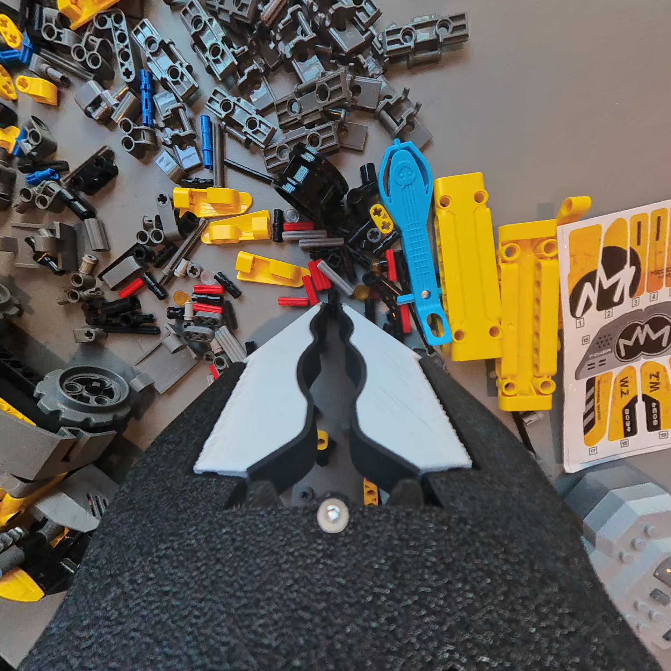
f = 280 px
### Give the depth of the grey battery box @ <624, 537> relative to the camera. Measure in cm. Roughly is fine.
Approx. 13 centimetres

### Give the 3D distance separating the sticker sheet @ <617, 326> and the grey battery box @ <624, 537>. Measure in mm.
Approx. 96 millimetres

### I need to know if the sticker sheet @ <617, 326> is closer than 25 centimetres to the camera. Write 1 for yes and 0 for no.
1

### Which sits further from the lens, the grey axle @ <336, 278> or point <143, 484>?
The grey axle @ <336, 278>

